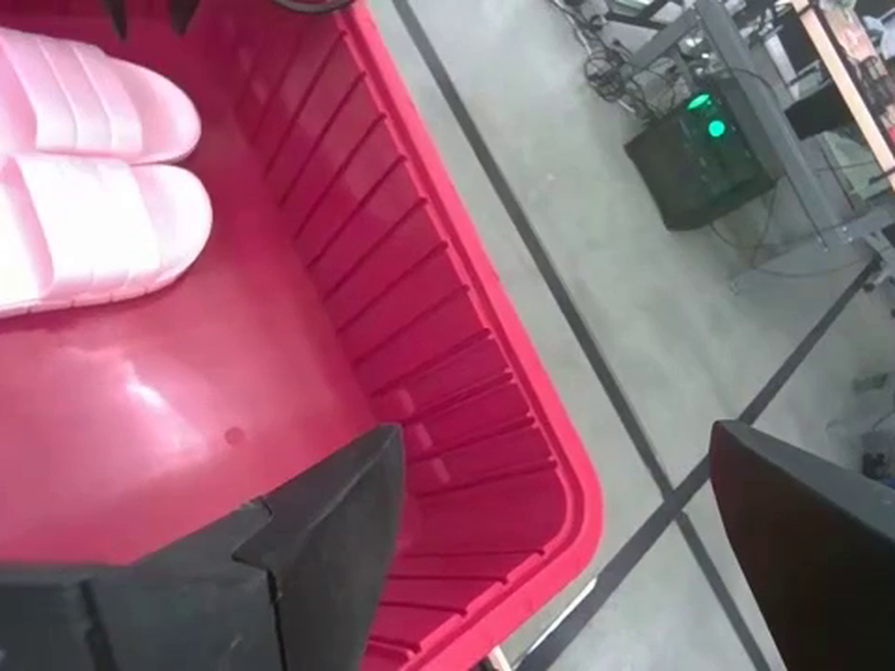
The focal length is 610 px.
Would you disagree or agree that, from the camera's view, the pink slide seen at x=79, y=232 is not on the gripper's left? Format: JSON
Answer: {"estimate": "disagree"}
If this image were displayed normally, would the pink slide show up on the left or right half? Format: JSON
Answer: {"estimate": "left"}
